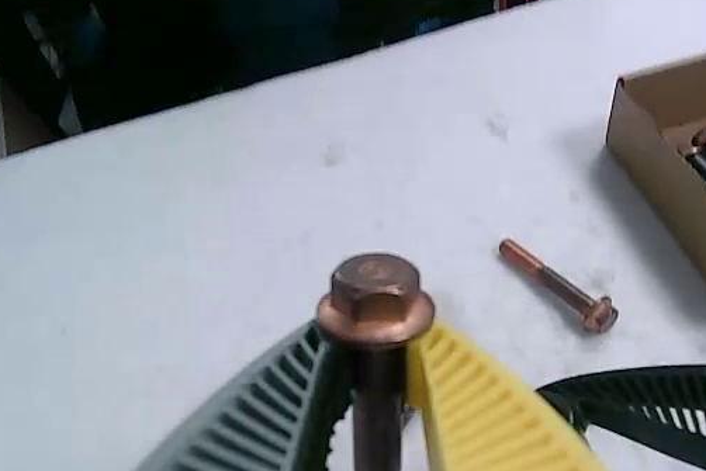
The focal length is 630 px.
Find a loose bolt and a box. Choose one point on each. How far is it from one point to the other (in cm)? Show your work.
Loose bolt: pixel (557, 287), depth: about 33.1 cm
Box: pixel (675, 190), depth: about 34.4 cm
Difference across the image: about 8.4 cm
Depth difference = 34.4 - 33.1 = 1.3 cm
Straight-line distance = sqrt(difference across the image^2 + depth difference^2) = sqrt(8.4^2 + 1.3^2) = 8.5 cm
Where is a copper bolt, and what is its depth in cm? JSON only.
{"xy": [374, 304], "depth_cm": 11.4}
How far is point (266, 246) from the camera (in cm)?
37.8
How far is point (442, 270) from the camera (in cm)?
35.5
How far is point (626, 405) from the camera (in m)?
0.167
